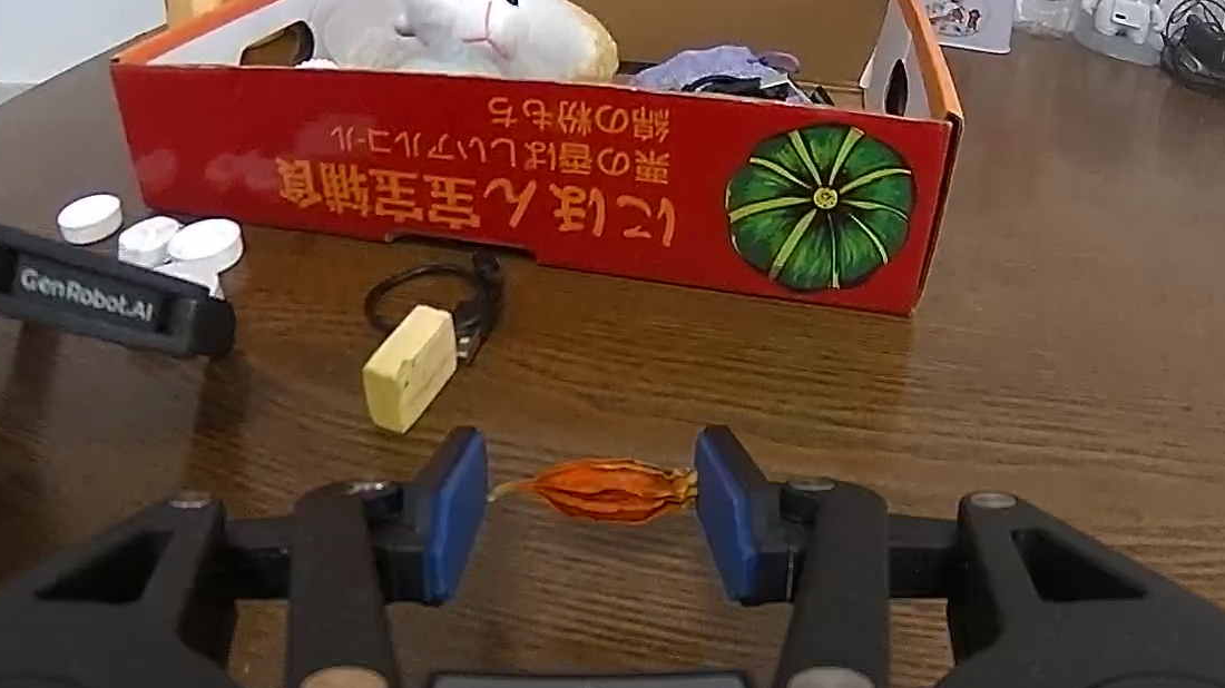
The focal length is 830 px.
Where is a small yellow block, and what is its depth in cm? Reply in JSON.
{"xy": [408, 370], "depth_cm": 21.6}
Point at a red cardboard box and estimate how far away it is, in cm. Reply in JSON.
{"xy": [766, 198], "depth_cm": 25.5}
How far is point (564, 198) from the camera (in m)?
0.28
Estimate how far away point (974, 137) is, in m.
0.41
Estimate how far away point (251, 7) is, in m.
0.39
